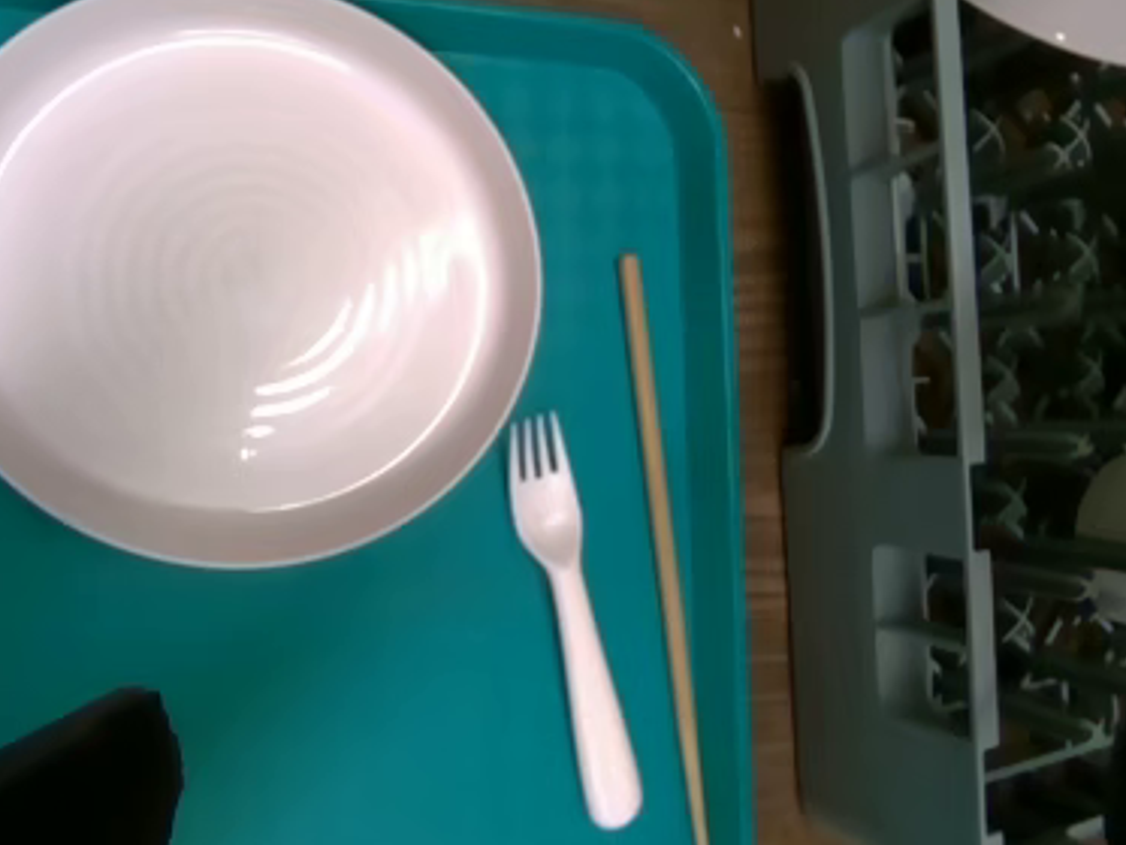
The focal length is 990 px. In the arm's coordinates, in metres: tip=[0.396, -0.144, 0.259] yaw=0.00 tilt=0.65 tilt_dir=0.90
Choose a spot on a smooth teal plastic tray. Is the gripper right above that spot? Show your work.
Smooth teal plastic tray: at (282, 752)
Spot straight below the gripper: (319, 522)
Error right in the image ~ -0.009 m
Error up in the image ~ -0.078 m
Image right, in the arm's axes = (cos(yaw), sin(yaw)) = (cos(0.00), sin(0.00)) = (1.000, 0.000)
Image up, in the arm's axes = (-sin(yaw), cos(yaw)) = (0.000, 1.000)
Move = error right * image right + error up * image up = -0.009 * (1.000, 0.000) + (-0.078) * (0.000, 1.000) = (-0.009, -0.078) m
Goal = tip + move = (0.396, -0.144) + (-0.009, -0.078) = (0.387, -0.222) m
Length of the move = sqrt((-0.009)**2 + (-0.078)**2) = 0.079 m
Lined up (within 0.02 m)? 0.079 >= 0.02, so no
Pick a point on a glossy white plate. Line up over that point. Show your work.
Glossy white plate: at (221, 258)
Spot straight below the gripper: (319, 522)
Error right in the image ~ -0.031 m
Error up in the image ~ 0.086 m
Image right, in the arm's axes = (cos(yaw), sin(yaw)) = (cos(0.00), sin(0.00)) = (1.000, 0.000)
Image up, in the arm's axes = (-sin(yaw), cos(yaw)) = (0.000, 1.000)
Move = error right * image right + error up * image up = -0.031 * (1.000, 0.000) + 0.086 * (0.000, 1.000) = (-0.031, 0.086) m
Goal = tip + move = (0.396, -0.144) + (-0.031, 0.086) = (0.365, -0.058) m
Length of the move = sqrt((-0.031)**2 + 0.086**2) = 0.091 m
Already lined up (within 0.02 m)? 0.091 >= 0.02, so no
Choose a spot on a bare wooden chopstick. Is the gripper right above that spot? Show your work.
Bare wooden chopstick: at (665, 574)
Spot straight below the gripper: (319, 522)
Error right in the image ~ 0.129 m
Error up in the image ~ -0.025 m
Image right, in the arm's axes = (cos(yaw), sin(yaw)) = (cos(0.00), sin(0.00)) = (1.000, 0.000)
Image up, in the arm's axes = (-sin(yaw), cos(yaw)) = (0.000, 1.000)
Move = error right * image right + error up * image up = 0.129 * (1.000, 0.000) + (-0.025) * (0.000, 1.000) = (0.129, -0.025) m
Goal = tip + move = (0.396, -0.144) + (0.129, -0.025) = (0.525, -0.169) m
Length of the move = sqrt(0.129**2 + (-0.025)**2) = 0.131 m
Lined up (within 0.02 m)? 0.131 >= 0.02, so no
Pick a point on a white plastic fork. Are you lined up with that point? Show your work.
White plastic fork: at (578, 641)
Spot straight below the gripper: (319, 522)
Error right in the image ~ 0.091 m
Error up in the image ~ -0.046 m
Image right, in the arm's axes = (cos(yaw), sin(yaw)) = (cos(0.00), sin(0.00)) = (1.000, 0.000)
Image up, in the arm's axes = (-sin(yaw), cos(yaw)) = (0.000, 1.000)
Move = error right * image right + error up * image up = 0.091 * (1.000, 0.000) + (-0.046) * (0.000, 1.000) = (0.091, -0.046) m
Goal = tip + move = (0.396, -0.144) + (0.091, -0.046) = (0.487, -0.190) m
Length of the move = sqrt(0.091**2 + (-0.046)**2) = 0.102 m
Lined up (within 0.02 m)? 0.102 >= 0.02, so no
